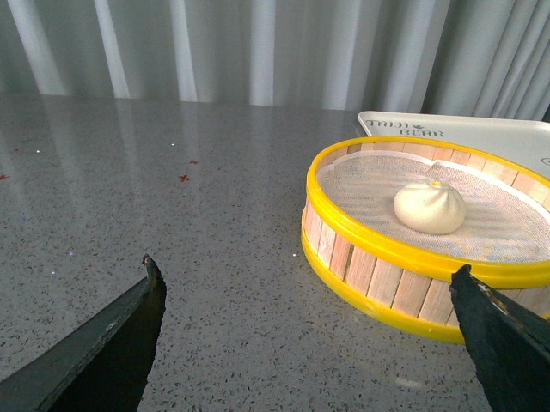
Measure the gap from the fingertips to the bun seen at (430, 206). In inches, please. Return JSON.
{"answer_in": 8.6}
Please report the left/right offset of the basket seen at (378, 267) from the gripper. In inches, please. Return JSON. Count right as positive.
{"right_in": 2.4}
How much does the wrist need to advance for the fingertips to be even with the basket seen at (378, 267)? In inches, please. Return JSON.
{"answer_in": 4.0}
